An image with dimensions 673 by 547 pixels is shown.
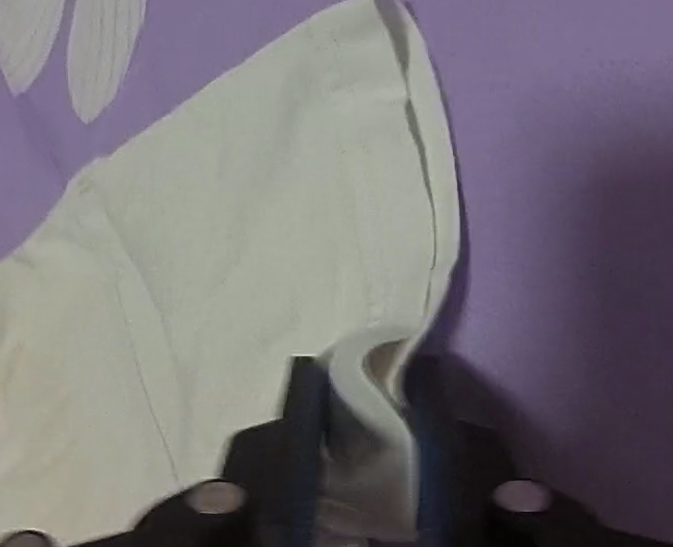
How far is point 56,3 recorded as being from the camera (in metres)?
0.258

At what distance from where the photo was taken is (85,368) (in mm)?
203

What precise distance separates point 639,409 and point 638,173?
4.3cm

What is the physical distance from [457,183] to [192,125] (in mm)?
75

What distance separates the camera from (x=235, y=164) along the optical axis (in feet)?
0.515

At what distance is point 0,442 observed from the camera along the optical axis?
23.3 cm

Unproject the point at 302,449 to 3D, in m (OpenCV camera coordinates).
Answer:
(-0.005, 0.027, 0.096)

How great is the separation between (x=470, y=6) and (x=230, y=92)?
64 mm

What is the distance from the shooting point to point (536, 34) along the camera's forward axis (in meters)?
0.124

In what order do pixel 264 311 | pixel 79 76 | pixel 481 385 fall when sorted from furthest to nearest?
pixel 79 76 → pixel 264 311 → pixel 481 385

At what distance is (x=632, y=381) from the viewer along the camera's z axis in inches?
4.02

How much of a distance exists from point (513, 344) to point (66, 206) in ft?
0.520

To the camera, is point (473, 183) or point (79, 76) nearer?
point (473, 183)

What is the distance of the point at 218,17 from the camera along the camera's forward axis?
7.56 inches

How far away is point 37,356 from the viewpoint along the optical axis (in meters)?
0.221

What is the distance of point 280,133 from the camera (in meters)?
0.150

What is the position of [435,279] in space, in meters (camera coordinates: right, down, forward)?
(0.020, 0.001, 0.128)

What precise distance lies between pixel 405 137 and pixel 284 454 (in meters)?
0.073

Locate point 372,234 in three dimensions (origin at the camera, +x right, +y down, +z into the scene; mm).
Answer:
(8, -8, 137)

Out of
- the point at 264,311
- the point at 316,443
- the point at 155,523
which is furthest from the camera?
the point at 264,311

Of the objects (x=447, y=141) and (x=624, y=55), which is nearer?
(x=624, y=55)

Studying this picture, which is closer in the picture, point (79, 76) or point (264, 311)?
point (264, 311)

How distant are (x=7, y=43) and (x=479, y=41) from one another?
254 millimetres
